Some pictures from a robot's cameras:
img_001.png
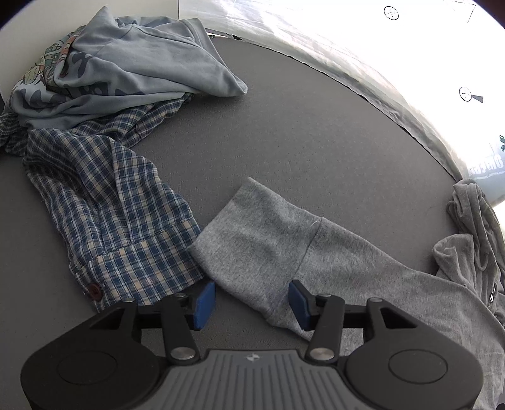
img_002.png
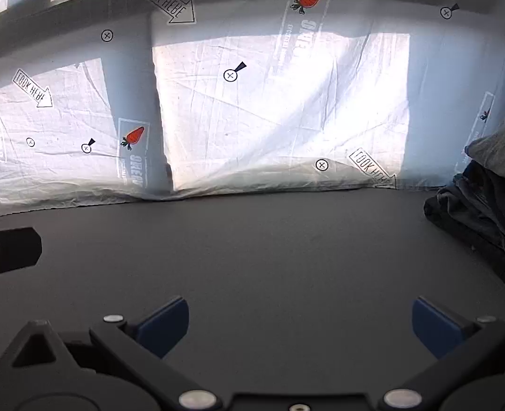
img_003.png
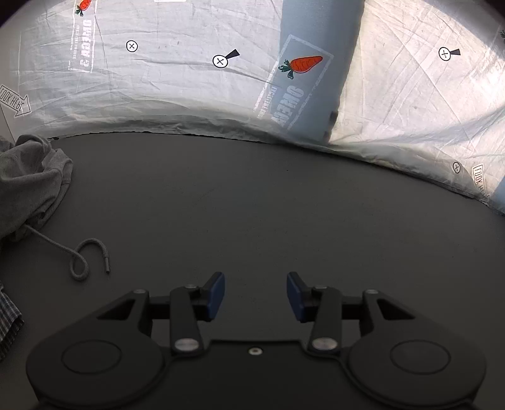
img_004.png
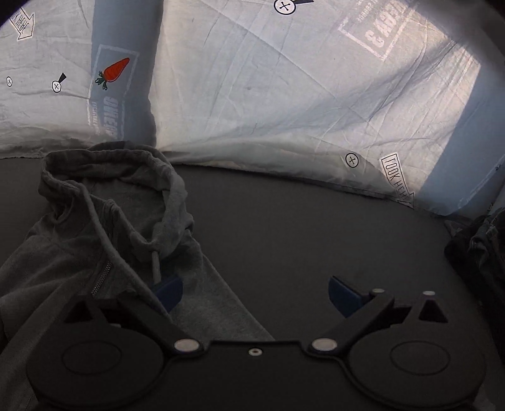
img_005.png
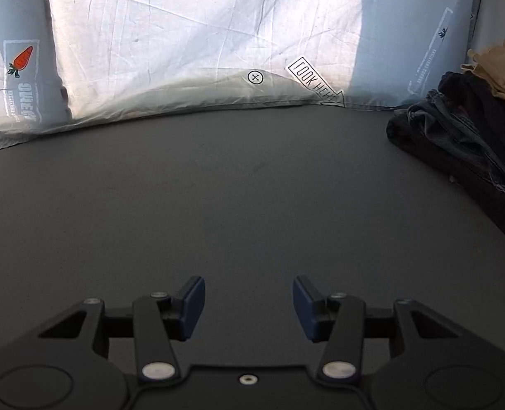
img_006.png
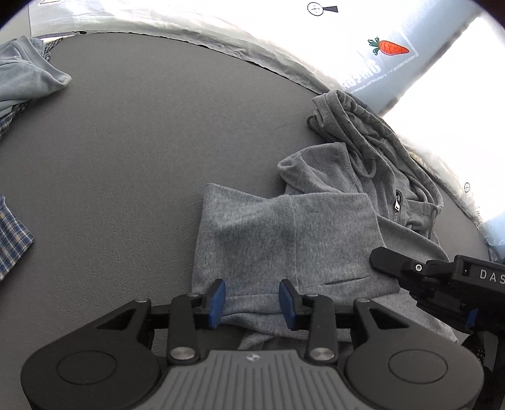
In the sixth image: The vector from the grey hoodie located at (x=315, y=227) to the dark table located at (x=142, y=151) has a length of 17.6 centimetres.
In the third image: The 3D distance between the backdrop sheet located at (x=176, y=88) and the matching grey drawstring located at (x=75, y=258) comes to 36.2 centimetres.
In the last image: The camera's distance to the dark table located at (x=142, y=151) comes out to 20.5 centimetres.
